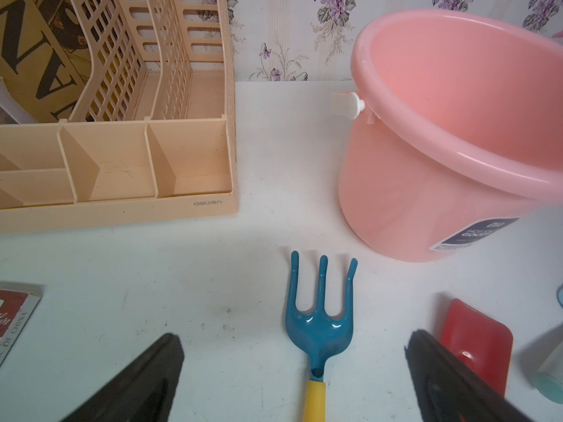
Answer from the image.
(1) Determine the axial distance between the fingertips and the yellow handle.
Solution: 5.5 centimetres
(2) What's the straight-line gap from fingertip to the beige organizer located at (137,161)?
Solution: 28.9 centimetres
(3) Which way in the onboard image, up or down, gets the tool pointing at the yellow handle?
Solution: Down
(4) what's the forward distance to the blue fork from the fingertips along the approach axis
Solution: 9.6 centimetres
